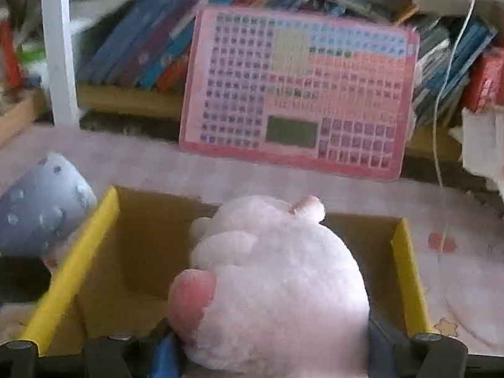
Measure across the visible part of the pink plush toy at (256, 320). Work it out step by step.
Physical span ≈ 5.0 cm
Edge pixels: (169, 320), (367, 320)
Apparent span = 367 - 169 = 198 px
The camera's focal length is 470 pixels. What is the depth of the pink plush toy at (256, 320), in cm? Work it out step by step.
Distance from the camera = focal length × physical span / apparent span = 470 × 5.0 / 198 = 11.9 cm
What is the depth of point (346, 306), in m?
0.115
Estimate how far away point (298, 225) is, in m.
0.128
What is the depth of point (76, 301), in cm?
28.7
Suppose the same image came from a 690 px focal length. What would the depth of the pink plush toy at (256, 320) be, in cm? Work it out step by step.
Distance from the camera = focal length × physical span / apparent span = 690 × 5.0 / 198 = 17.4 cm
